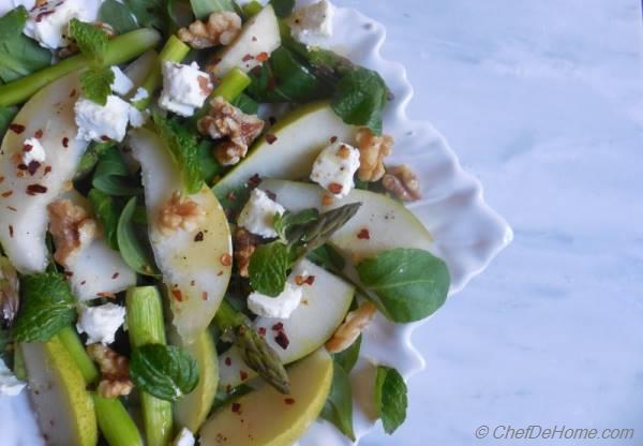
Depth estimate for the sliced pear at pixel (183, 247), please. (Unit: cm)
44.7 cm.

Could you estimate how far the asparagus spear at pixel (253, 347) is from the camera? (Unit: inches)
17.6 in.

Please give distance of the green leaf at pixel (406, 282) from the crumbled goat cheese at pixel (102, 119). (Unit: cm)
13.3 cm.

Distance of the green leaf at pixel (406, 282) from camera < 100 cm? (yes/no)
Yes.

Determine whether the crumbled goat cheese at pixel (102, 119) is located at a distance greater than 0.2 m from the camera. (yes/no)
Yes.

